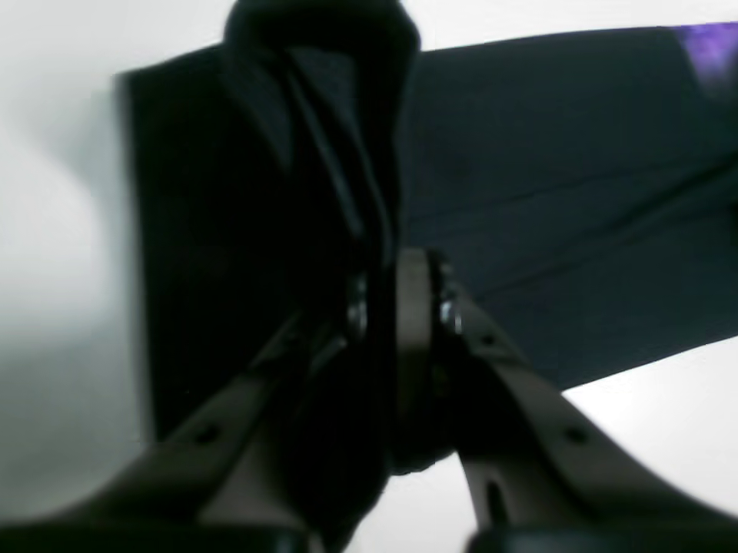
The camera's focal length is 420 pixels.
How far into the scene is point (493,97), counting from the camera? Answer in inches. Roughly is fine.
7 inches

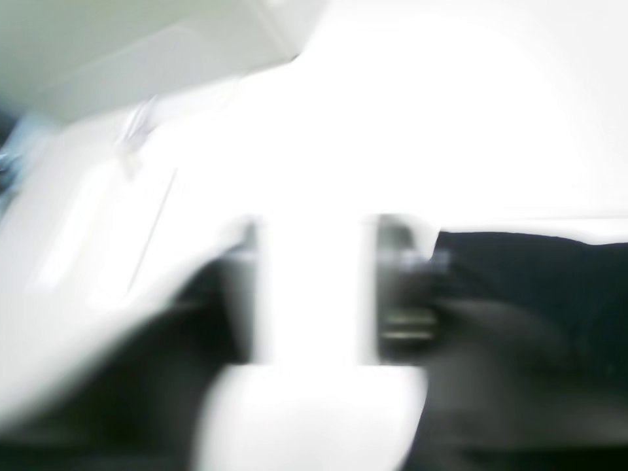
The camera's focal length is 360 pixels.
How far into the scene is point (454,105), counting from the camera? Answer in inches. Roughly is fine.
11 inches

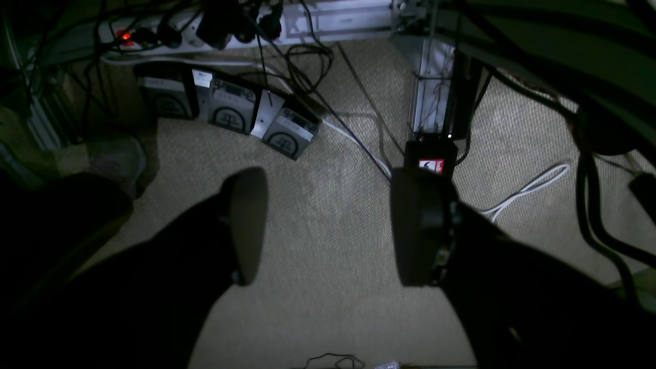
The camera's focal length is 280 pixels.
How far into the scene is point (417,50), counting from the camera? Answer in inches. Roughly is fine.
19 inches

